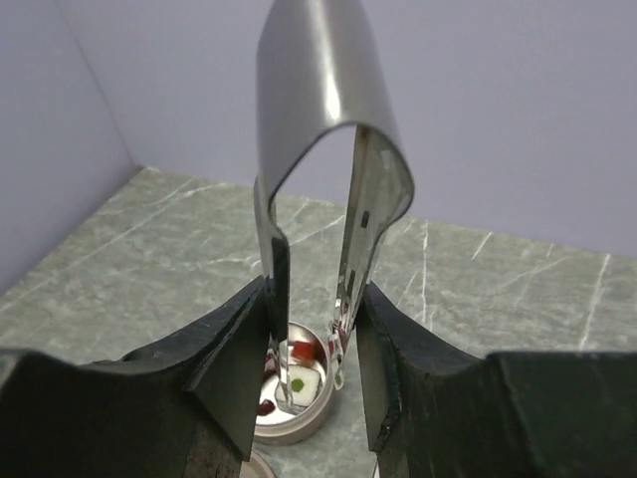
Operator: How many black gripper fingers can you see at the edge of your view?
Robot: I can see two black gripper fingers.
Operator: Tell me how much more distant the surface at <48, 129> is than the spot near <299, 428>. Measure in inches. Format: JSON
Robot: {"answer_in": 9.7}
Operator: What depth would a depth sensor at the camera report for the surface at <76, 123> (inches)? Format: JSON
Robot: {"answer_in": 25.2}
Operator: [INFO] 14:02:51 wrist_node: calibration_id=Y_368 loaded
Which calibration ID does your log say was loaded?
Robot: The log says calibration ID Y_368 was loaded.
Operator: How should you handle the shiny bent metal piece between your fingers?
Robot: Squeeze both arms evenly and gently
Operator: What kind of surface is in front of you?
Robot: A grey marble-patterned surface
